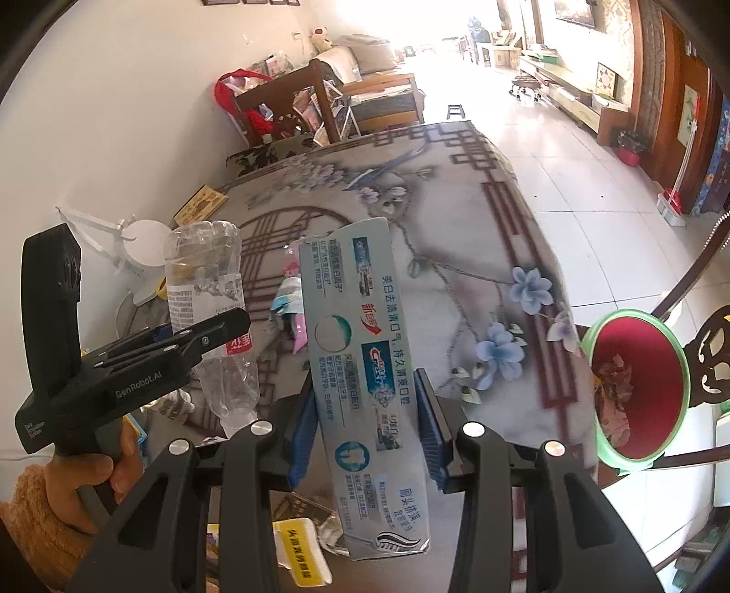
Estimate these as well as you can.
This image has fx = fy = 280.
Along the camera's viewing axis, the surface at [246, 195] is 0.618 m out.
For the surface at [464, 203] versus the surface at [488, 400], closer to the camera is the surface at [488, 400].
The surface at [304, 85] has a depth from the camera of 0.766 m.
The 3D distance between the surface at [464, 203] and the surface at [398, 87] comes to 2.037 m.
